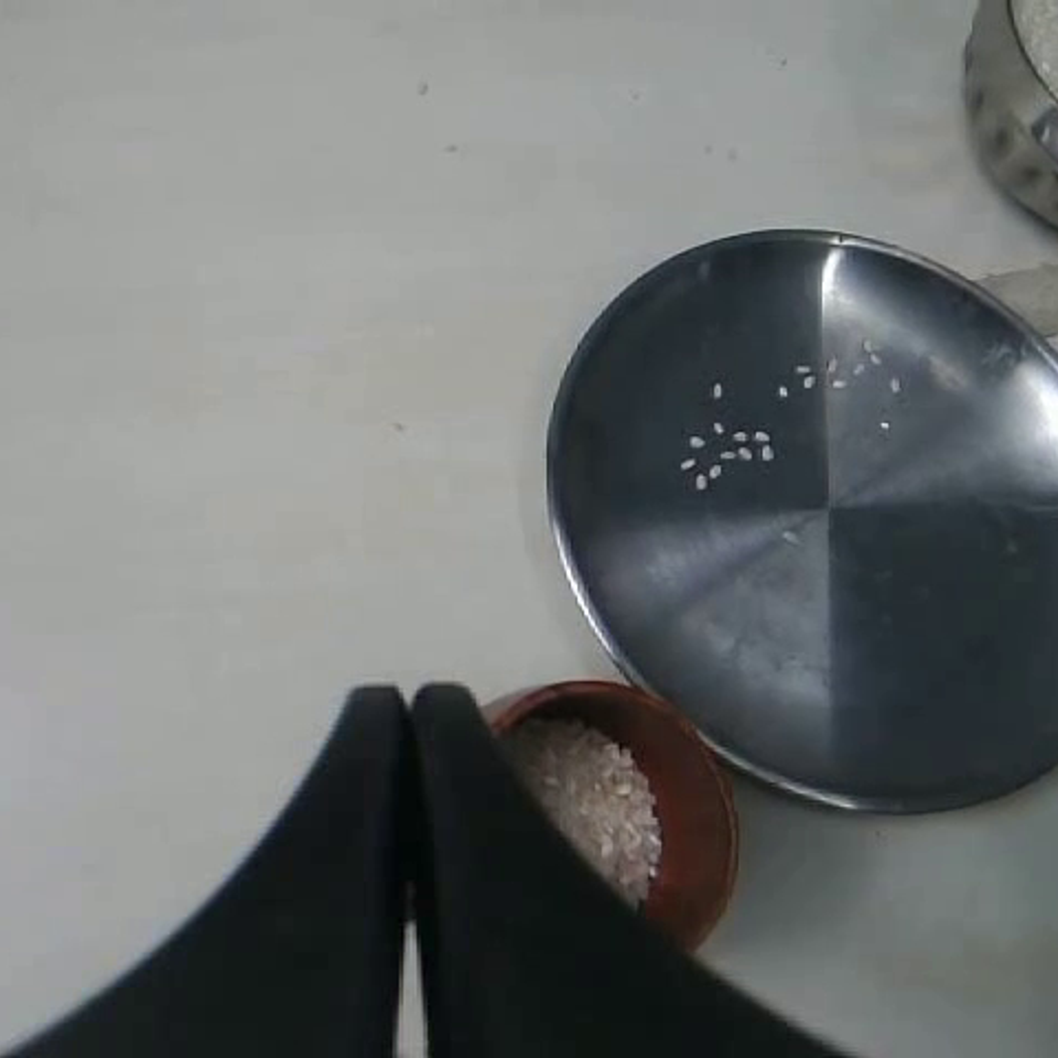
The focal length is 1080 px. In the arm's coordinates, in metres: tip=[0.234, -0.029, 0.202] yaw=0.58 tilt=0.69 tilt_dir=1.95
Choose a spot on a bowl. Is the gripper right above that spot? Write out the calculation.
Bowl: at (1039, 153)
Where the gripper would land: (286, 812)
Offset right in the picture ≈ 0.254 m
Offset up in the picture ≈ 0.222 m
Picture right, in the arm's axes = (cos(yaw), sin(yaw)) = (cos(0.58), sin(0.58)) = (0.836, 0.548)
Picture up, in the arm's axes = (-sin(yaw), cos(yaw)) = (-0.548, 0.836)
Move = offset right × picture right + offset up × picture up = 0.254 × (0.836, 0.548) + 0.222 × (-0.548, 0.836) = (0.091, 0.325) m
New position = tip + move = (0.234, -0.029) + (0.091, 0.325) = (0.325, 0.296) m
Length of the move = √(0.091² + 0.325²) = 0.337 m
Lined up (within 0.02 m)? 0.337 ≥ 0.02, so no
